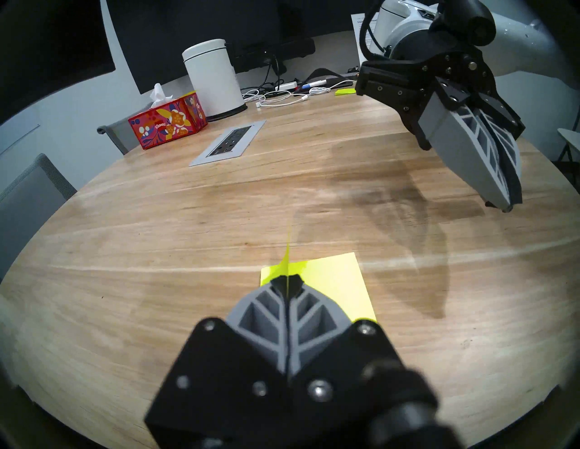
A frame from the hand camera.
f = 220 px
The camera's distance to the spot at pixel (362,337) comes out to 7.1 centimetres.
The camera's distance to the spot at pixel (95,116) comes out to 133.7 centimetres.
The camera's distance to the spot at pixel (387,68) comes out to 13.7 centimetres.
The camera's distance to the spot at pixel (370,141) comes out to 33.9 centimetres.
